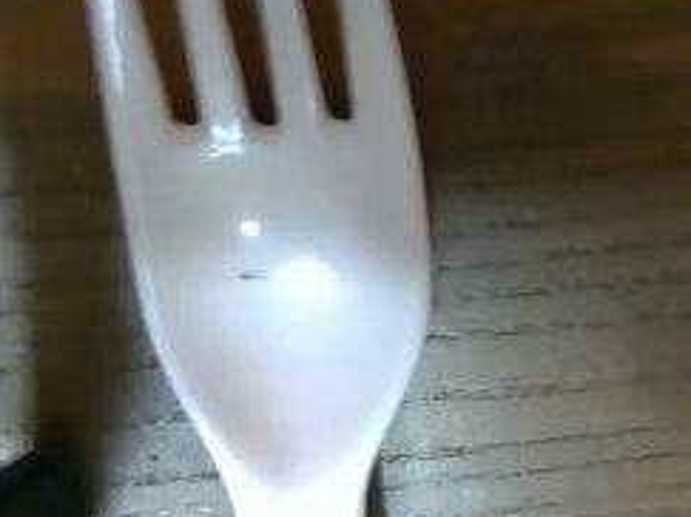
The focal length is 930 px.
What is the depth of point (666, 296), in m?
0.088
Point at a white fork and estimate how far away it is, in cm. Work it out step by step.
Pixel: (274, 211)
Opposite edges: (138, 295), (427, 247)
Size in pixels = sqrt((427 - 138)^2 + (295 - 247)^2) = 293 px
Real size ≈ 2.7 cm
Depth = focal length * real size / size in pixels = 930 * 2.7 / 293 = 8.6 cm
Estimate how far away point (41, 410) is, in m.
0.091
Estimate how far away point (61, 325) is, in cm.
8.6
